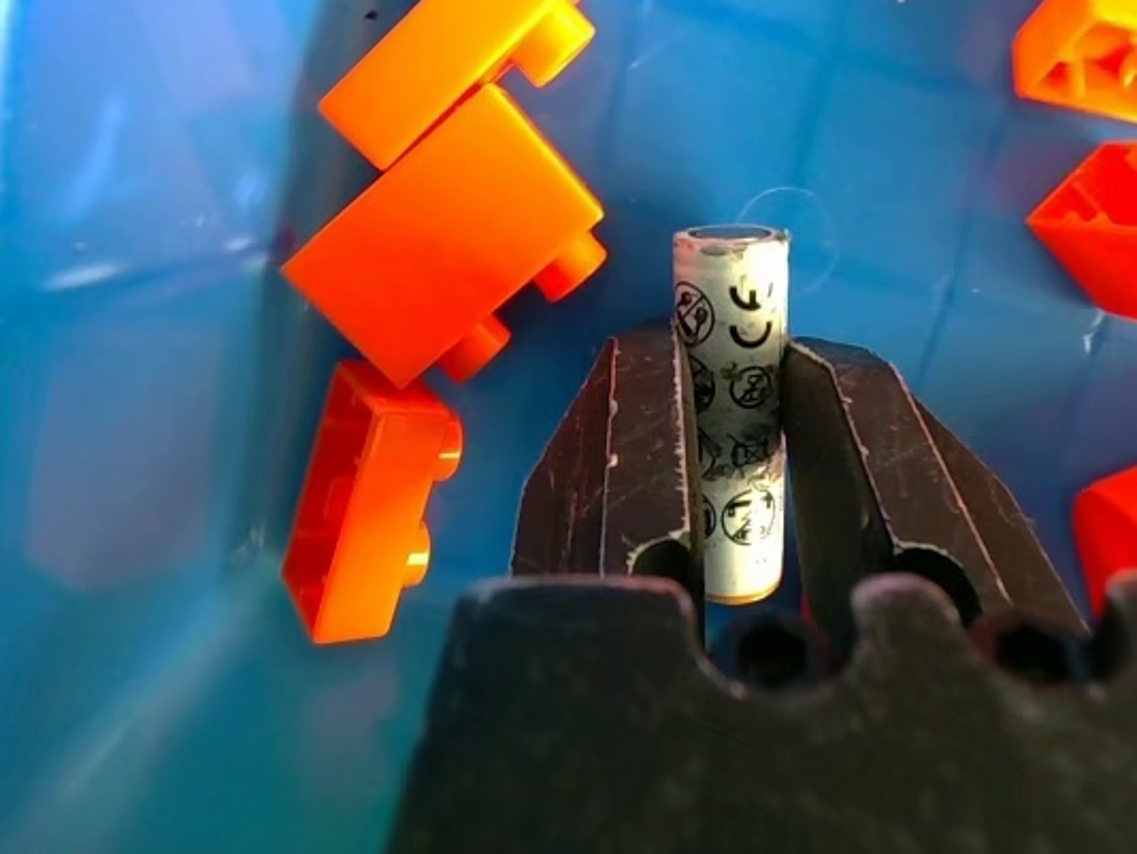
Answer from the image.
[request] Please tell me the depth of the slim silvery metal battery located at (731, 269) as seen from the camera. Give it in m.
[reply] 0.109m
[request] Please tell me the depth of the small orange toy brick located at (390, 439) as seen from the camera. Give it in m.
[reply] 0.104m
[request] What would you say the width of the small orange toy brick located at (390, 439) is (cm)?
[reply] 1.7cm
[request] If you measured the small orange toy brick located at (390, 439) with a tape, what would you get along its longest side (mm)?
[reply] 35mm
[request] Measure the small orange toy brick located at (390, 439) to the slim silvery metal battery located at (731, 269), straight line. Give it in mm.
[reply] 48mm
